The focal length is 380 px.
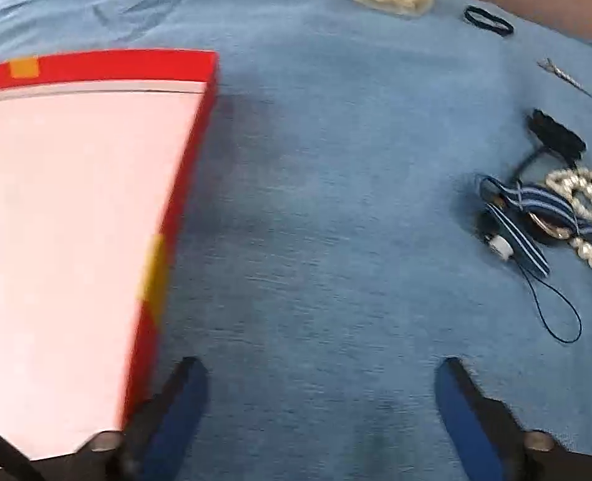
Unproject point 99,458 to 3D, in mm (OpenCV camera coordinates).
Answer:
(-43, 45, 64)

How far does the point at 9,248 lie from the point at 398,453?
18.4 centimetres

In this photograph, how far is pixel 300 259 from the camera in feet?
0.517

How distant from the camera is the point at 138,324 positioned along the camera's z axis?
0.111 meters

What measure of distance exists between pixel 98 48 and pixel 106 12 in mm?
70

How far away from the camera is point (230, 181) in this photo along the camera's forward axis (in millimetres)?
177

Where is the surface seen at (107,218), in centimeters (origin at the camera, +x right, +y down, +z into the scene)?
(-8.3, -1.0, 15.4)

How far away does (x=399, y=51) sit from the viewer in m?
0.250

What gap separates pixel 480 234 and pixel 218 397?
0.142 metres

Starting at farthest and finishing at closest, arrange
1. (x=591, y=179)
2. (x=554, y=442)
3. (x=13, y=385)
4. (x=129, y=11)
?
1. (x=129, y=11)
2. (x=591, y=179)
3. (x=13, y=385)
4. (x=554, y=442)

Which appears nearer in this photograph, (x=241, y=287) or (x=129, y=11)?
(x=241, y=287)

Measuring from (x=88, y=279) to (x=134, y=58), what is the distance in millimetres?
130

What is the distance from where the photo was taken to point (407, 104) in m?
0.220

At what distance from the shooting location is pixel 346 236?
16.6 centimetres

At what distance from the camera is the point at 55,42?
23.7 centimetres

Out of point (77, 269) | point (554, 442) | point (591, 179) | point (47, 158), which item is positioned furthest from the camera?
point (591, 179)

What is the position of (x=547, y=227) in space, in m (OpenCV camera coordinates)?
(0.135, -0.009, 0.175)

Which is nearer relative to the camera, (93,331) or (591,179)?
(93,331)

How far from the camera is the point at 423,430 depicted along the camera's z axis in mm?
123

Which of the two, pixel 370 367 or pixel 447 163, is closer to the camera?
pixel 370 367

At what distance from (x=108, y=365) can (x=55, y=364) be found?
0.023 m

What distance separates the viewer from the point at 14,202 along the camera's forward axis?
6.01 inches

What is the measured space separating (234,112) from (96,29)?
0.173 meters
